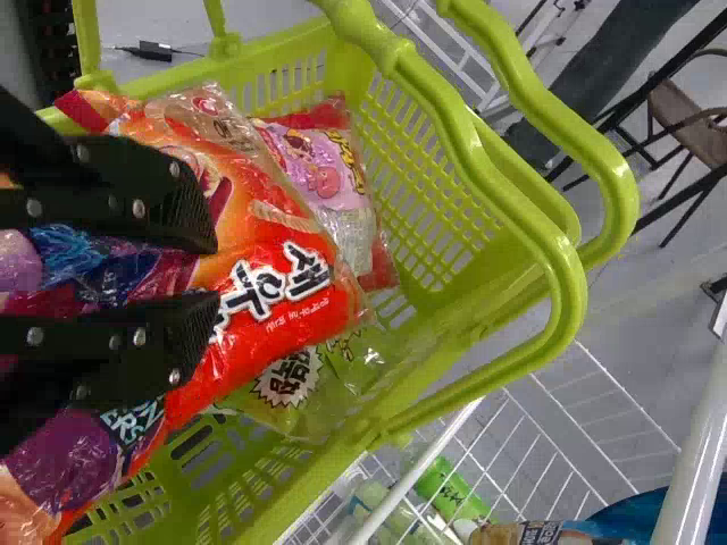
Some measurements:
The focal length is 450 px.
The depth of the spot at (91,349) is 4.3 inches.
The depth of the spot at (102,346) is 4.4 inches.
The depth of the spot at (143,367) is 4.7 inches.
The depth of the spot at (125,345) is 4.6 inches.
